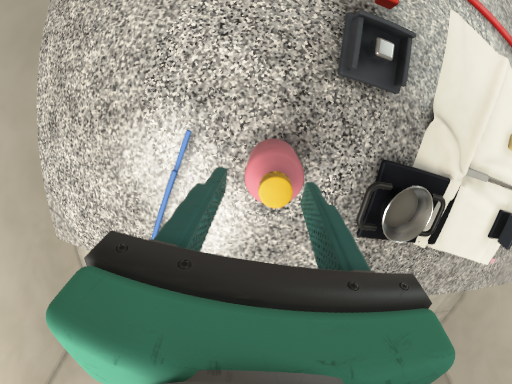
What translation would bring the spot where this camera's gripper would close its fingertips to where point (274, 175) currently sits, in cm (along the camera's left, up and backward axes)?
(-1.0, 1.1, -1.3)

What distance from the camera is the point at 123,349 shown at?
38mm

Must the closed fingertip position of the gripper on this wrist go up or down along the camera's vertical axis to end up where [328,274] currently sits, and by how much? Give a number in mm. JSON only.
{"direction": "down", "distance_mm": 34}

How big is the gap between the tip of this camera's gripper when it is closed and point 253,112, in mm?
146

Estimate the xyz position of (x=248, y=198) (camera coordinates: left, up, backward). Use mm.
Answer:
(12, -10, -358)

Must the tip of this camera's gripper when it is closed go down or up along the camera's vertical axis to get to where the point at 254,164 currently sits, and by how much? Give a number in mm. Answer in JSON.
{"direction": "up", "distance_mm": 25}

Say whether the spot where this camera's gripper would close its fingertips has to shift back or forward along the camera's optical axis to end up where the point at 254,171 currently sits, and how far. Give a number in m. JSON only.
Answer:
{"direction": "forward", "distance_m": 0.041}

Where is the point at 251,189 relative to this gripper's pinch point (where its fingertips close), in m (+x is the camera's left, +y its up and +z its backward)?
(0.013, -0.002, -0.052)

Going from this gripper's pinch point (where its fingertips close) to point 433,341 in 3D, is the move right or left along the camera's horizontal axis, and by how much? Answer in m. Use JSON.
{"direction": "right", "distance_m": 0.048}

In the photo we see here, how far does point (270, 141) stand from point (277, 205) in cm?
10.3

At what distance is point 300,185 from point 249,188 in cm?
5.8

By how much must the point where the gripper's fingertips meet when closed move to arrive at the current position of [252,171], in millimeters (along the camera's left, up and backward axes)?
(12, 18, -43)

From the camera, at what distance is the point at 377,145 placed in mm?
314

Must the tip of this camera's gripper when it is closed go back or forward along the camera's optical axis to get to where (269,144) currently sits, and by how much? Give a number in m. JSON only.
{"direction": "forward", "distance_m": 0.067}

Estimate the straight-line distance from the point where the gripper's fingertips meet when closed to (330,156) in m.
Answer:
0.164

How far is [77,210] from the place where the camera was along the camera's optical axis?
0.388 meters

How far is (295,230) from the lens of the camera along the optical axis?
0.377m

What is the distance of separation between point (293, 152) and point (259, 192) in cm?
8.0

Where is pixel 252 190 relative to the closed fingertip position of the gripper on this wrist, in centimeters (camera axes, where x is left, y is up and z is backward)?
(1.2, -0.3, -5.2)

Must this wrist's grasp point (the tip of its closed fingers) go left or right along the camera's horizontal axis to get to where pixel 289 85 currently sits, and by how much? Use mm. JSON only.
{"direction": "right", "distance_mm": 38}
